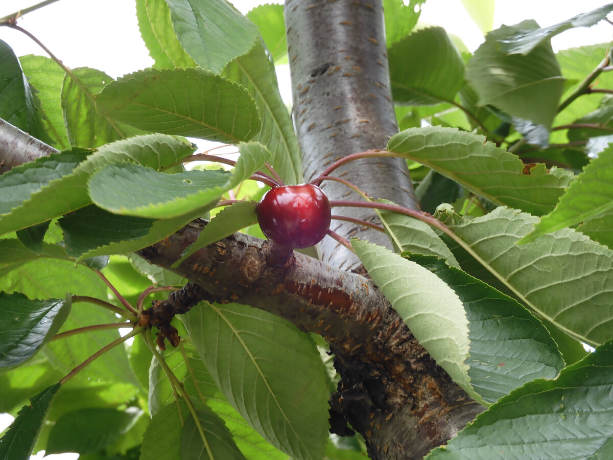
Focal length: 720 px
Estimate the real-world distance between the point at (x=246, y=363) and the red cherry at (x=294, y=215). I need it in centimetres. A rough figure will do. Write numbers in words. eight centimetres
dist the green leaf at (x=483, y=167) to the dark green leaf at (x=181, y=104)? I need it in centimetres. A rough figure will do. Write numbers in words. eleven centimetres
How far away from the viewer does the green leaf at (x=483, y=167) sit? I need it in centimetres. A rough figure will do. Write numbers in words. twenty-six centimetres
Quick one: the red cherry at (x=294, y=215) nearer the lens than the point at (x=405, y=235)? yes
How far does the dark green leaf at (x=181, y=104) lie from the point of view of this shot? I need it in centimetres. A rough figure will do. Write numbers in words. twenty-two centimetres
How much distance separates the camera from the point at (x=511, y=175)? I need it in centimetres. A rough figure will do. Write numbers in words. twenty-five centimetres
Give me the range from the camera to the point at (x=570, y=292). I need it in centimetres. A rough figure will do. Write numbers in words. twenty-three centimetres
